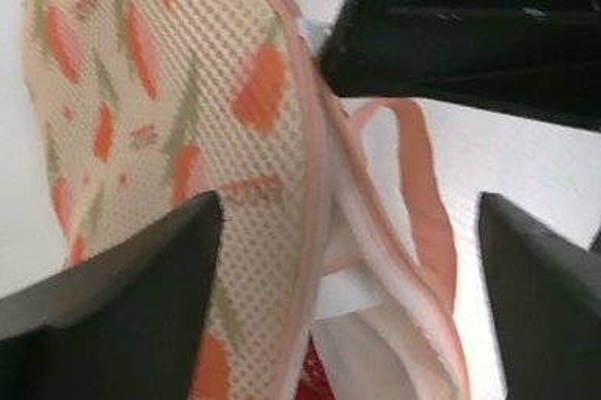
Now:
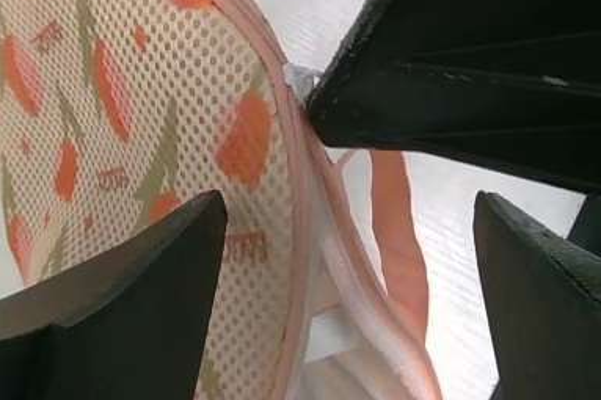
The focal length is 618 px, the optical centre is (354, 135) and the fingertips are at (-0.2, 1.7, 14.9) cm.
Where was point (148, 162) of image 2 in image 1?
[174, 117]
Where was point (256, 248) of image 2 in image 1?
[270, 191]
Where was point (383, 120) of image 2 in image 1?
[387, 67]
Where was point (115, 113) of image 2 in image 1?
[145, 73]
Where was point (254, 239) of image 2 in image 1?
[268, 182]
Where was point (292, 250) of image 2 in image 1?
[305, 192]
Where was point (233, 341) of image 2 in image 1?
[249, 280]
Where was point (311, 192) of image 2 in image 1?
[323, 137]
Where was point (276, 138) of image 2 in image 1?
[290, 87]
